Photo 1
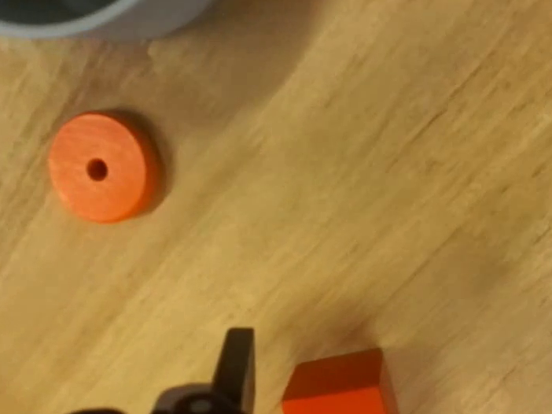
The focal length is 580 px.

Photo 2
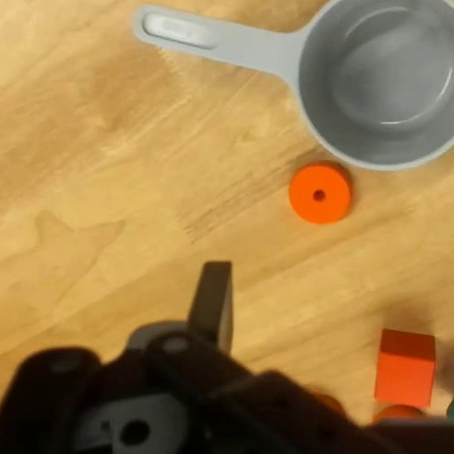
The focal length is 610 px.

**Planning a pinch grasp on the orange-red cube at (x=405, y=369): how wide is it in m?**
0.033

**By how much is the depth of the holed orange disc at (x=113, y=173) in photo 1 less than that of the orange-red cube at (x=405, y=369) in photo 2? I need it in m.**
0.162

